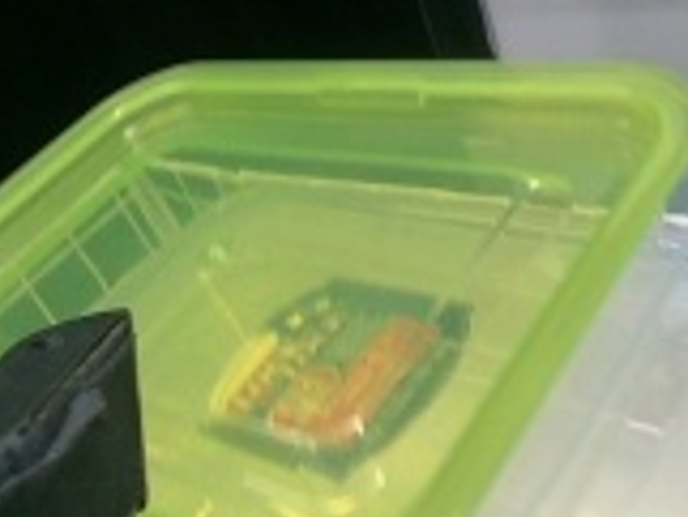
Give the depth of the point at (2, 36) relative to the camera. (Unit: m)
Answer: ~1.189 m
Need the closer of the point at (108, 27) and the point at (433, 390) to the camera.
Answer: the point at (433, 390)
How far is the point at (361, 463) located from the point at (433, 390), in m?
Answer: ~0.021 m
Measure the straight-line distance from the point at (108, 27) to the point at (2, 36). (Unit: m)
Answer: ~0.152 m
